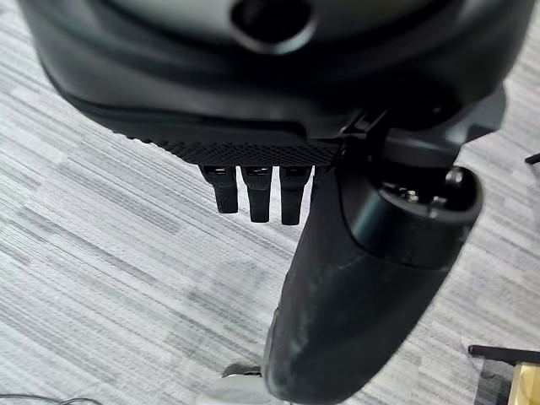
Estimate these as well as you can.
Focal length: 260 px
Which one is farther, camera-wise: pixel 19,109 or pixel 161,97?
(A) pixel 19,109
(B) pixel 161,97
Answer: (A) pixel 19,109
What depth would a depth sensor at the camera report for pixel 519,263?
(A) 97.9 centimeters
(B) 66.8 centimeters
Answer: (B) 66.8 centimeters
Estimate depth: pixel 378,283.
(A) 5.1 centimeters
(B) 3.3 centimeters
(C) 2.2 centimeters
(D) 7.9 centimeters
Answer: (A) 5.1 centimeters
Please tell me the depth of pixel 210,245 as seen from the camera.
(A) 57.0 centimeters
(B) 95.8 centimeters
Answer: (A) 57.0 centimeters
How far away does pixel 369,391 sit from the point where this was shot?
(A) 53.7 centimeters
(B) 15.7 centimeters
(C) 29.0 centimeters
Answer: (A) 53.7 centimeters
Pixel 22,162 is how far from the camera?
(A) 56.2 centimeters
(B) 90.6 centimeters
Answer: (A) 56.2 centimeters
Give an estimate of the distance between pixel 161,97 and pixel 519,263.
(A) 90.7 centimeters
(B) 41.8 centimeters
Answer: (A) 90.7 centimeters
Could you work out the distance between pixel 378,283 and pixel 19,109?
(A) 87.8 centimeters
(B) 40.5 centimeters
(C) 190.3 centimeters
Answer: (A) 87.8 centimeters
